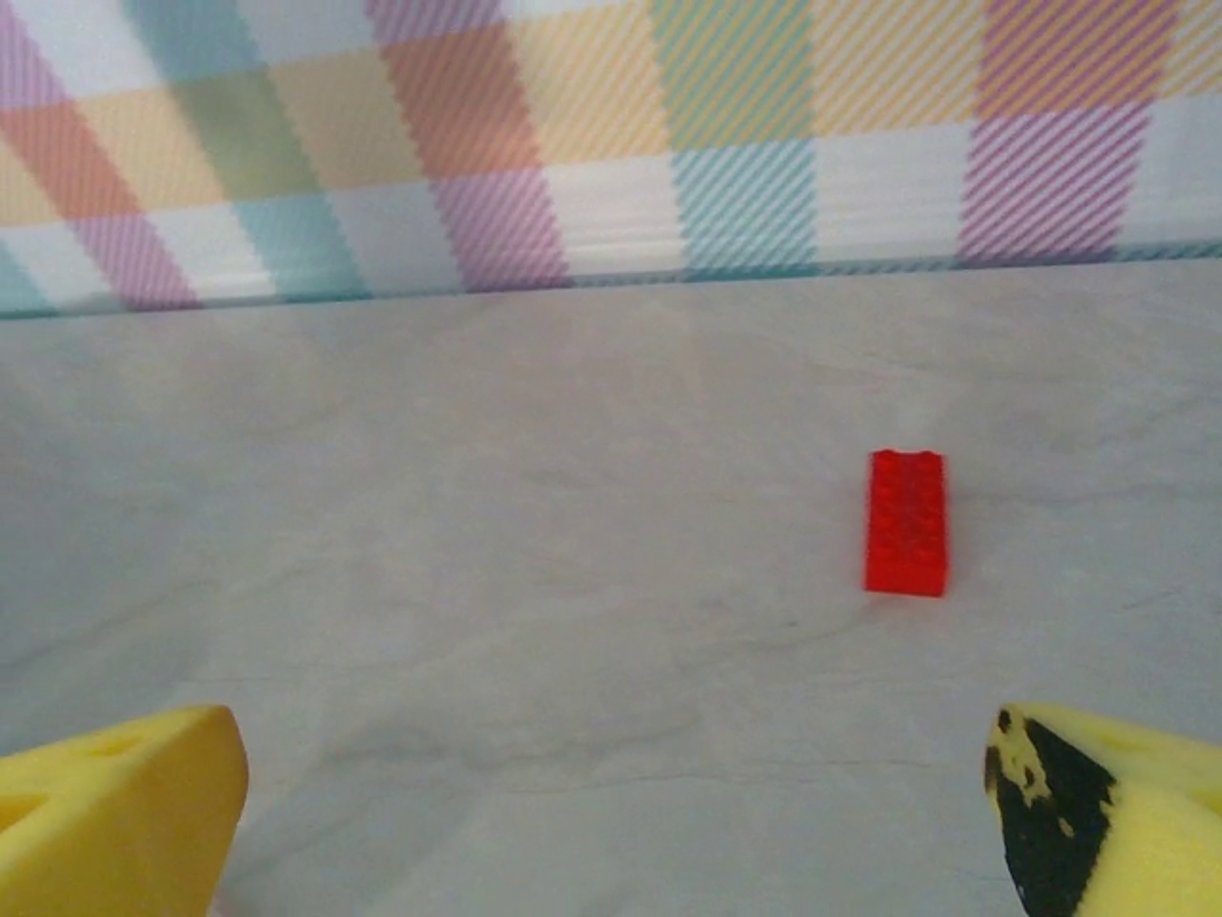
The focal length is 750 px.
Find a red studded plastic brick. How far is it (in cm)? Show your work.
Position in the image: (905, 520)
Edges: (868, 521), (946, 524)
Span in pixels = √((946 - 868)² + (524 - 521)²) = 78 px
True span ≈ 3.0 cm
Distance from the camera = focal length × true span / span in pixels = 750 × 3.0 / 78 = 28.8 cm
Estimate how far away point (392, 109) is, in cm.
49.9
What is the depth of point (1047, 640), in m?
0.280
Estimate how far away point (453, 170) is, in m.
0.519
